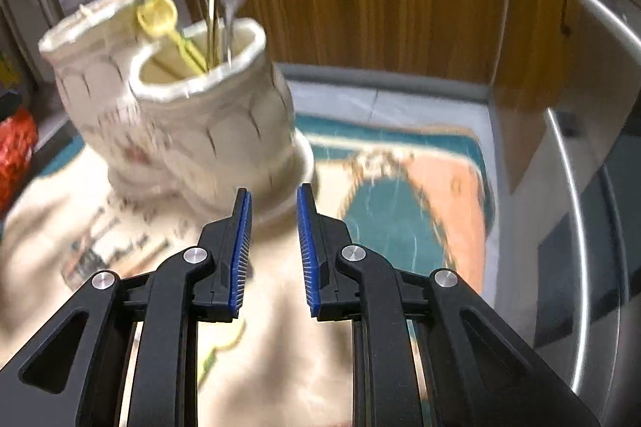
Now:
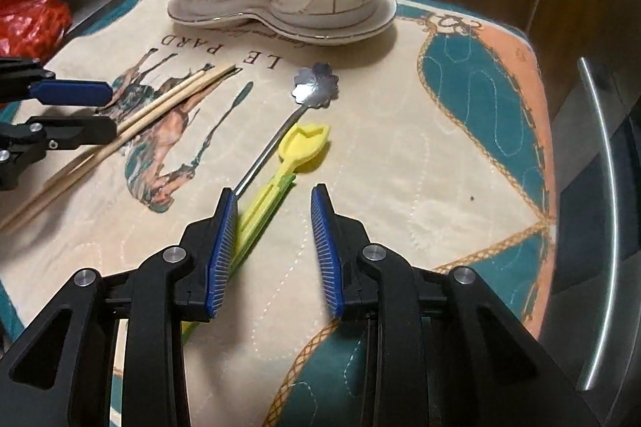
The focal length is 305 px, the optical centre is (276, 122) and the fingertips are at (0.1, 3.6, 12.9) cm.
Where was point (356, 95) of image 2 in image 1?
[276, 264]
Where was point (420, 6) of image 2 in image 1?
[347, 144]
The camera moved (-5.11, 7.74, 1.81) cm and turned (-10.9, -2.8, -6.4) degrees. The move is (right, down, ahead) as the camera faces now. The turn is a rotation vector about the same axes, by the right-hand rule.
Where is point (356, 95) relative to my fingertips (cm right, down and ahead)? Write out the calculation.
Match in image 1: (276, 264)
Lens distortion: too large to triangulate
Depth ≈ 17.4 cm
Right of the camera = (x − centre x) × depth ÷ focal length = (356 − 276) × 17.4 ÷ 305 = 4.6 cm
Down from the camera = (y − centre y) × depth ÷ focal length = (95 − 122) × 17.4 ÷ 305 = -1.5 cm
From the fingertips = (right, down, depth) − fingertips = (4.6, -1.5, 17.4) − (0.1, 3.6, 12.9) = (4.5, -5.1, 4.5) cm
Would closing now pinch that exact spot? no
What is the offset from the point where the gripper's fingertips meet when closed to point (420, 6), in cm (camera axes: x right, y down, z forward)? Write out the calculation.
Match in image 1: (347, 144)
Lens distortion: too large to triangulate
Depth ≈ 22.6 cm
Right of the camera ≈ 12.3 cm
Down from the camera ≈ -9.9 cm
From the fingertips = (right, down, depth) − fingertips = (12.3, -9.9, 22.6) − (0.1, 3.6, 12.9) = (12.2, -13.5, 9.7) cm
Would closing now pinch that exact spot? no
